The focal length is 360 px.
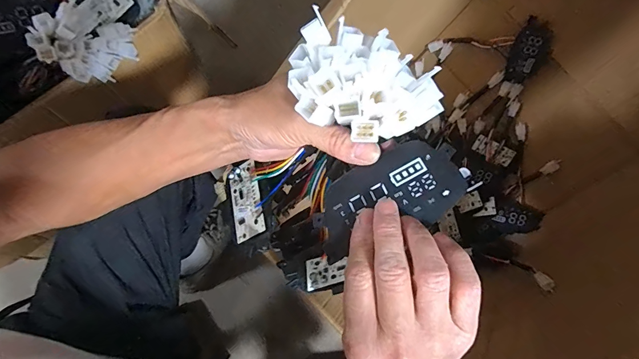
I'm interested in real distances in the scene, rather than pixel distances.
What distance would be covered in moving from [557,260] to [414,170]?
0.644 meters

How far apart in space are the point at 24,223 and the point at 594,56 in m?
0.866

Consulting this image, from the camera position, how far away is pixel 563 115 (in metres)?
0.705

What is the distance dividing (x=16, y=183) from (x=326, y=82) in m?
0.277

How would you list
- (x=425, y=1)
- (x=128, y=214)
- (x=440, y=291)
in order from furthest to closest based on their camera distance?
1. (x=425, y=1)
2. (x=128, y=214)
3. (x=440, y=291)

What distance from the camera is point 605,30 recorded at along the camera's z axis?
0.629m

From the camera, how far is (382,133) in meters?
0.242

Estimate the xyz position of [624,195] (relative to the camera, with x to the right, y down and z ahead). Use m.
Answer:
(0.566, 0.029, 0.669)

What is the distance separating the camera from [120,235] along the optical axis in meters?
0.416

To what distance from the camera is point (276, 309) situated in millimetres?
827

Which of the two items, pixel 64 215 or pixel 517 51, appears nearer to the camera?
pixel 64 215

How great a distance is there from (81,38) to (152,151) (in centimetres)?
23.8

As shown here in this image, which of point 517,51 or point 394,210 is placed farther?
point 517,51

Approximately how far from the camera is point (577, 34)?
2.136 feet

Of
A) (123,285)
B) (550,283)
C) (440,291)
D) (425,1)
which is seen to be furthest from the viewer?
(425,1)

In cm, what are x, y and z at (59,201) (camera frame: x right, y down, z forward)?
(-22.7, 1.9, 31.4)

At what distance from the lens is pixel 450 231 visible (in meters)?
0.780

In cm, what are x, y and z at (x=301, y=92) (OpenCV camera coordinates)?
(-1.2, -5.9, 24.3)

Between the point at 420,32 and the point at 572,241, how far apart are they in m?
0.519

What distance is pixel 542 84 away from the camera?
2.319 ft

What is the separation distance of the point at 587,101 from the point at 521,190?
0.206 m

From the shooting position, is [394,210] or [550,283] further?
[550,283]

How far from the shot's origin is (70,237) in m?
0.398
